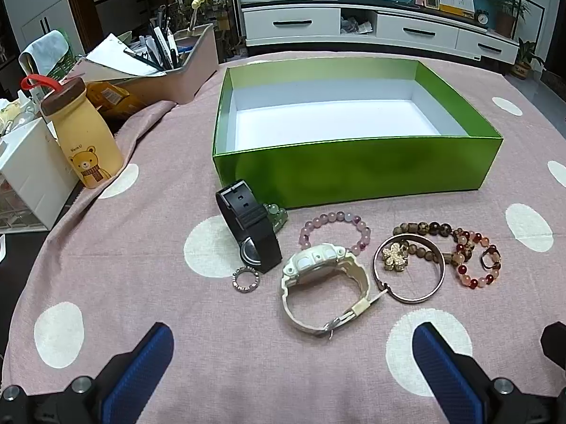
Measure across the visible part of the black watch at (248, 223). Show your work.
Physical span ~ 7.3 cm
Edge pixels: (232, 185), (269, 270)
Span in the image = sqrt((269 - 232)**2 + (270 - 185)**2) = 93 px
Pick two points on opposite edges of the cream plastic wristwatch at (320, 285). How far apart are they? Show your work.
Physical span ~ 6.0 cm
Edge pixels: (294, 255), (350, 320)
Span in the image = sqrt((350 - 294)**2 + (320 - 255)**2) = 86 px
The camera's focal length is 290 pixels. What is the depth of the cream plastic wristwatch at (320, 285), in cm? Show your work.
Depth = focal length * physical span / span in the image = 290 * 6.0 / 86 = 20.2 cm
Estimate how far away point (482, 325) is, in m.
0.194
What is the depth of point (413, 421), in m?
0.159
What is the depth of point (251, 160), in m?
0.221
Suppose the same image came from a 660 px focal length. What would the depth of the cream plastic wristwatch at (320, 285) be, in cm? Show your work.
Depth = focal length * physical span / span in the image = 660 * 6.0 / 86 = 46.0 cm
